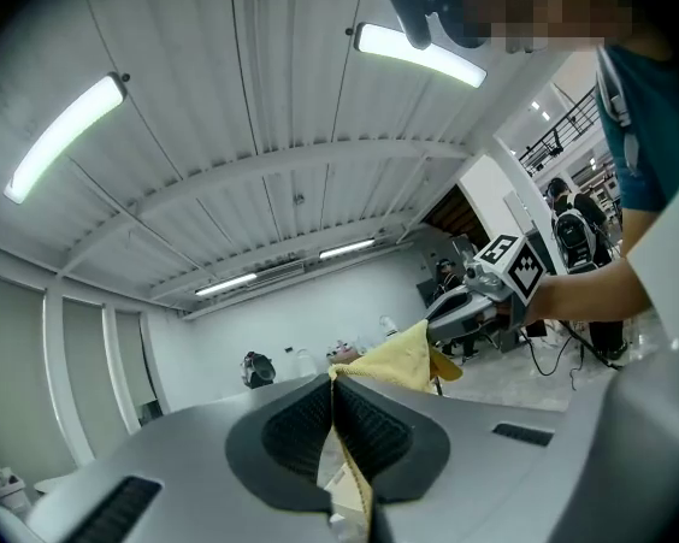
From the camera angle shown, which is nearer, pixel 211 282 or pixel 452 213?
pixel 211 282

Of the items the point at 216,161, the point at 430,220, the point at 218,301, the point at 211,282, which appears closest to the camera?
the point at 216,161

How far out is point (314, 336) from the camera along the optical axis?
14.659 feet

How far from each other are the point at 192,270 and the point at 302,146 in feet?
9.433

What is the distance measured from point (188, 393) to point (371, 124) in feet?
18.217

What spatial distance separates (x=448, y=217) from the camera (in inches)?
169.73

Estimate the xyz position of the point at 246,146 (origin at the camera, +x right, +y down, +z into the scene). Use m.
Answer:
(-0.837, -1.155, 1.381)

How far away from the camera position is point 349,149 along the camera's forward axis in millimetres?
1759

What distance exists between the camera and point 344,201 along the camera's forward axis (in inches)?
114.94

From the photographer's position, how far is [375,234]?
4216 millimetres

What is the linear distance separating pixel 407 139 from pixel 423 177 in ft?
3.687

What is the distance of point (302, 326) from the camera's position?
4.498 m

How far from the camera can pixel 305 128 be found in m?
1.458

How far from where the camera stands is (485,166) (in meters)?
2.398

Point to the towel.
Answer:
(399, 353)

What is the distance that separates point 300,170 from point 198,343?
4845 mm

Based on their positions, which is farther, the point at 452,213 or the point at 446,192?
the point at 452,213

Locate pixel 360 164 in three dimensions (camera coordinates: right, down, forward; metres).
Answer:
(0.277, -1.411, 2.215)
